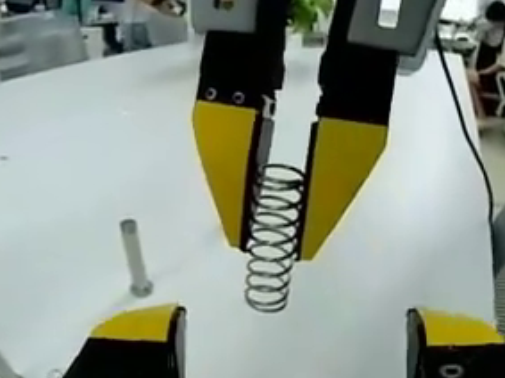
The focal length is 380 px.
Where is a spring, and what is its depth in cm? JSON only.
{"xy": [266, 236], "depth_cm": 11.9}
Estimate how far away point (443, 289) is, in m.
0.255
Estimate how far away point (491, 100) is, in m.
3.009
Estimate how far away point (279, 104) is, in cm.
69.9
